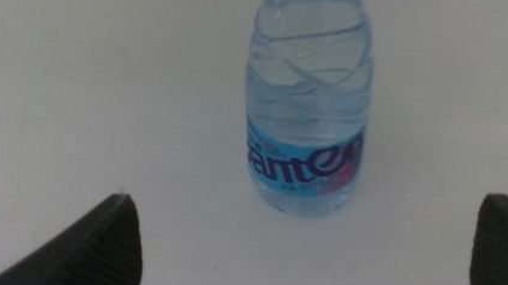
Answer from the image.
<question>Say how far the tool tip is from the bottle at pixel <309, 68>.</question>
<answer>Estimated at 0.128 meters.</answer>
